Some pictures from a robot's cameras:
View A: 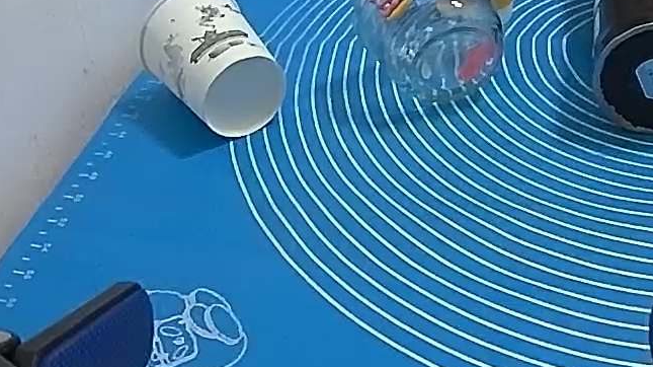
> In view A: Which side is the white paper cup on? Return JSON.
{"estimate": "left"}
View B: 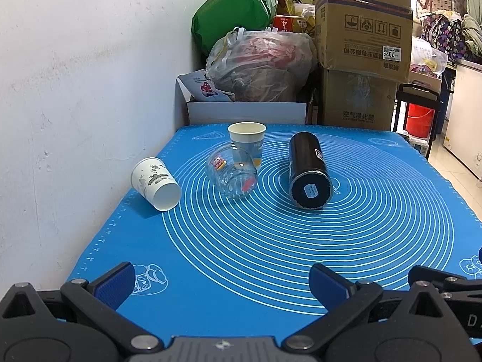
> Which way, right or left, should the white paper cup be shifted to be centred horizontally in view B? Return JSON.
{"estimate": "right"}
